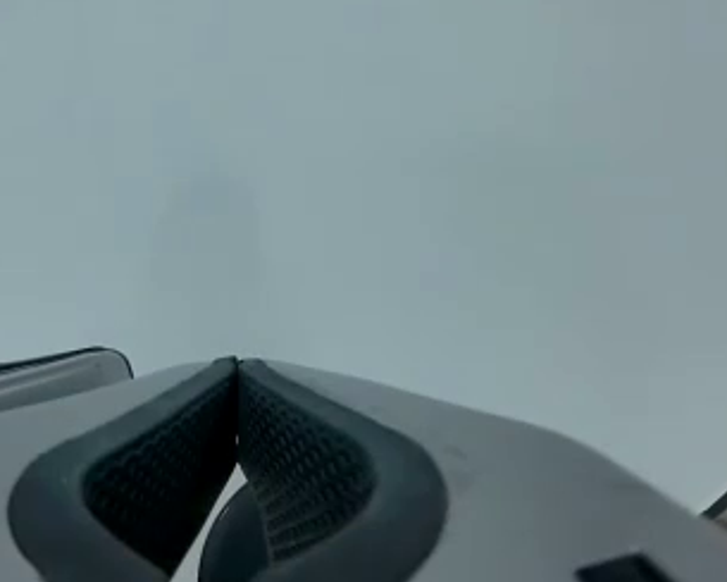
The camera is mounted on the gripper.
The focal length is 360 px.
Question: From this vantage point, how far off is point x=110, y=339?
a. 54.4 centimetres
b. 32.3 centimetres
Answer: a.

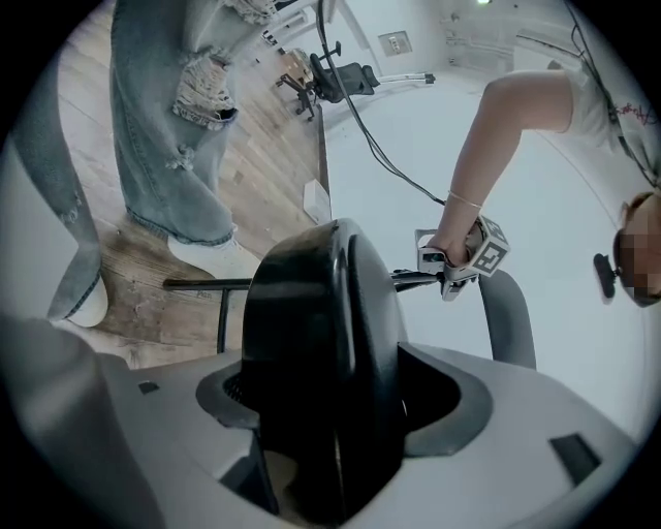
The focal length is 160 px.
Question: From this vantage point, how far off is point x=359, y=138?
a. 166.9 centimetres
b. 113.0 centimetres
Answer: b.

